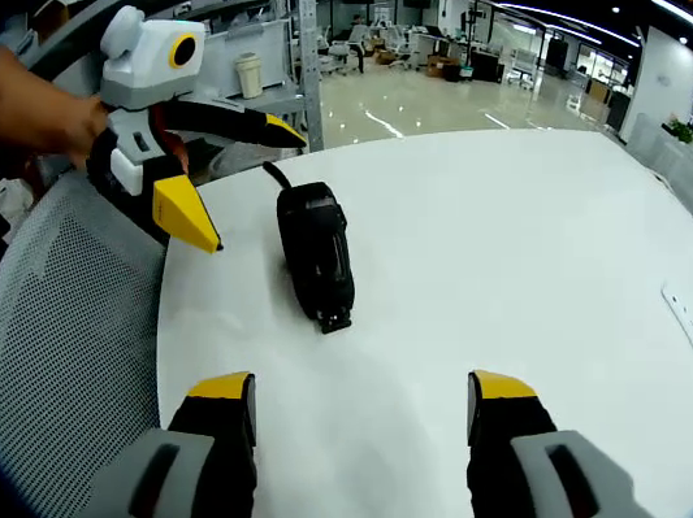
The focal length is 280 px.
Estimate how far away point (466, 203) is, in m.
0.317
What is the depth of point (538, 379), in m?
0.170
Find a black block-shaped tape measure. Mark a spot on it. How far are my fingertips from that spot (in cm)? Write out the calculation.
Where the fingertips would meet: pixel (372, 372), depth ≈ 12.5 cm
Black block-shaped tape measure: pixel (313, 251), depth ≈ 18.7 cm
Forward = object depth - fingertip depth = 18.7 - 12.5 = 6.2 cm
Right of the fingertips ≈ -3.8 cm
Down from the fingertips ≈ -5.9 cm
Straight-line distance = √(forward² + right² + down²) = √(6.2² + (-3.8)² + (-5.9)²) = 9.4 cm
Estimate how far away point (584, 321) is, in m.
0.200
